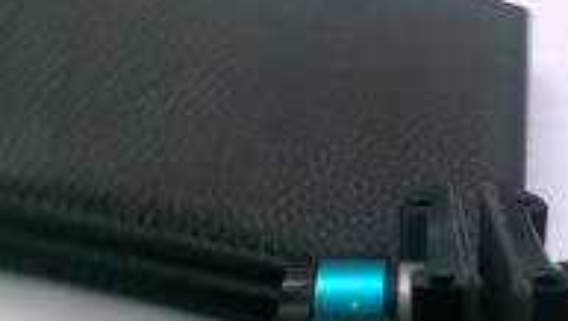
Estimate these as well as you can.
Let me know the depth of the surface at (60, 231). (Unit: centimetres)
12.0
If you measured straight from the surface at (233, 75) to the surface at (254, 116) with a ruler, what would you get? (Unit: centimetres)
1.4
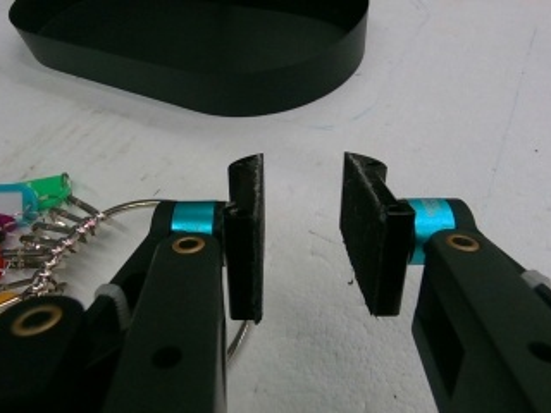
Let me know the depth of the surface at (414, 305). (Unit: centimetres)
14.2
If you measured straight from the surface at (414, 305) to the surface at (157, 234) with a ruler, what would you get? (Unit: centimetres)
10.2
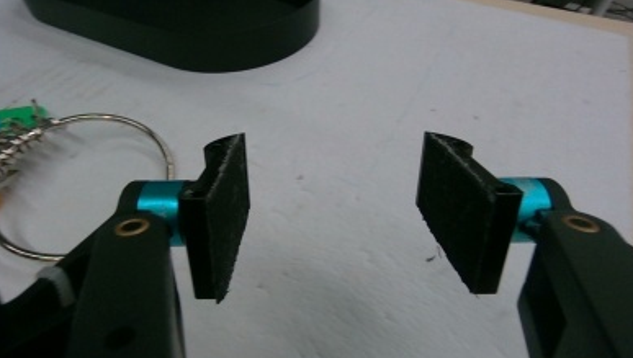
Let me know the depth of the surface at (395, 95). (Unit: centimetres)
23.5
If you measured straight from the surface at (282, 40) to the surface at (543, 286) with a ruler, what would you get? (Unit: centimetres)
22.7
